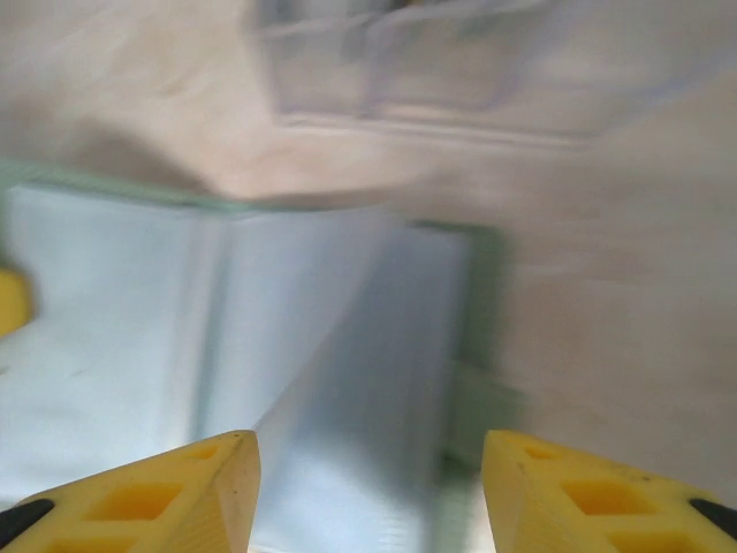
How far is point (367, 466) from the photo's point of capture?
0.120 m

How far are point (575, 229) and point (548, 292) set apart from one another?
0.018 metres

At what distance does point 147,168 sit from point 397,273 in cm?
10.2

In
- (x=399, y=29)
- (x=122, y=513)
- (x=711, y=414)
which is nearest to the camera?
(x=122, y=513)

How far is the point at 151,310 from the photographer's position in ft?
0.468

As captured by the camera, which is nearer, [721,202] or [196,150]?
[721,202]

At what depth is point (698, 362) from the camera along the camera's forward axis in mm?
108

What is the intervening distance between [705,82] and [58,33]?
0.223 metres

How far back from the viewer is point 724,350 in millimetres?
107

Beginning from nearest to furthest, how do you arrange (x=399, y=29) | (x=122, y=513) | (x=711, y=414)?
(x=122, y=513) < (x=711, y=414) < (x=399, y=29)

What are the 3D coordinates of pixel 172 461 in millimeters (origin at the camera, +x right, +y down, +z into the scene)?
(-33, 30, 76)

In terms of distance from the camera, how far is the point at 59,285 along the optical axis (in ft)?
0.470

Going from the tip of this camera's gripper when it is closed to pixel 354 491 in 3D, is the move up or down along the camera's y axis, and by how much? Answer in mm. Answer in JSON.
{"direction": "down", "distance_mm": 21}

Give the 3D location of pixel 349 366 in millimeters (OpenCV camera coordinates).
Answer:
(-5, 23, 124)

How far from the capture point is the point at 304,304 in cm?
13.1

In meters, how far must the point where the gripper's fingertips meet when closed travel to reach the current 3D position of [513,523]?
0.030

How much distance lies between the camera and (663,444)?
0.358ft

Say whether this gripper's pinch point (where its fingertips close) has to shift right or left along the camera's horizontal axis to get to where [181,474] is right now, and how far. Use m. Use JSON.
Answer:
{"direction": "left", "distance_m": 0.031}

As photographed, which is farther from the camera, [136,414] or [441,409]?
[136,414]

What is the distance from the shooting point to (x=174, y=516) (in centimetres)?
6.0

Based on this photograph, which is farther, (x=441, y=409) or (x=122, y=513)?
(x=441, y=409)

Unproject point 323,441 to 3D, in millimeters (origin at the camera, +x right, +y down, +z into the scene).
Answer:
(-13, 44, 124)

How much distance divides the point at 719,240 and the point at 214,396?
5.60 inches

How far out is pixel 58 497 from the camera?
65 millimetres

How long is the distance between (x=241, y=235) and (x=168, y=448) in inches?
2.76

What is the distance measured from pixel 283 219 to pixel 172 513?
0.301 ft

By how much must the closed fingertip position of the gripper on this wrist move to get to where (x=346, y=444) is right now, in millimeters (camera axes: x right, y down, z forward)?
(-7, 9, 29)
